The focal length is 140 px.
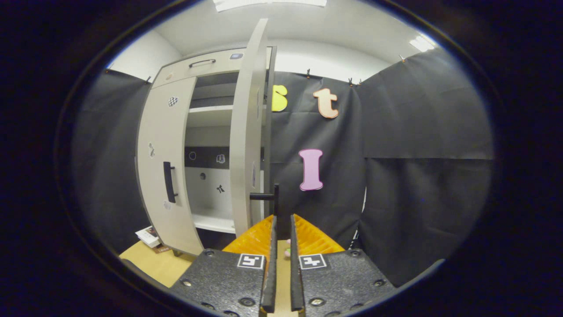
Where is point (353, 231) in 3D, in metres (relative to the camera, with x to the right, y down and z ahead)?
(0.627, 0.696, 0.983)

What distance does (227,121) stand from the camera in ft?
1.745

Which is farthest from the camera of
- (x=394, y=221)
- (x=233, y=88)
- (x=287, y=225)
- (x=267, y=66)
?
(x=287, y=225)

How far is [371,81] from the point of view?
2.589 feet

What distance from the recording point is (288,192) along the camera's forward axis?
935 mm

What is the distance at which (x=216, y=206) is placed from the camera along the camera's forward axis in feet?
2.279

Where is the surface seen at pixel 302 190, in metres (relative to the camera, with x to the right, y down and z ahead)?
(0.137, 0.222, 0.941)

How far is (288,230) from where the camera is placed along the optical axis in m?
0.951

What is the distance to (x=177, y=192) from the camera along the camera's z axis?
359 millimetres

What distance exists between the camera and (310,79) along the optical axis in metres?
0.963

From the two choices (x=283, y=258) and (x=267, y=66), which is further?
(x=283, y=258)

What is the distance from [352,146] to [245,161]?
100.8cm

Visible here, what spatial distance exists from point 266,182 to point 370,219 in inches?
37.42

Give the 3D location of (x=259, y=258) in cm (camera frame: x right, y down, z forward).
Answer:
(-1.3, 6.4, 6.3)

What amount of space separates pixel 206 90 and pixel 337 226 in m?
1.336

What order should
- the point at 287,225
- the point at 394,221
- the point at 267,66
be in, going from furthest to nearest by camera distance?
the point at 287,225 > the point at 394,221 > the point at 267,66

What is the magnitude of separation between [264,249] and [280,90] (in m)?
1.056

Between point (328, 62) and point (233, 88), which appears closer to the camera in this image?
point (233, 88)

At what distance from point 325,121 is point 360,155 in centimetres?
39.4

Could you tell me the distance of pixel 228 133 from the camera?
64.0cm

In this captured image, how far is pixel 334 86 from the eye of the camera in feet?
3.170

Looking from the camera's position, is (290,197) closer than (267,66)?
No

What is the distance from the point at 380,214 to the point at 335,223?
0.371 m
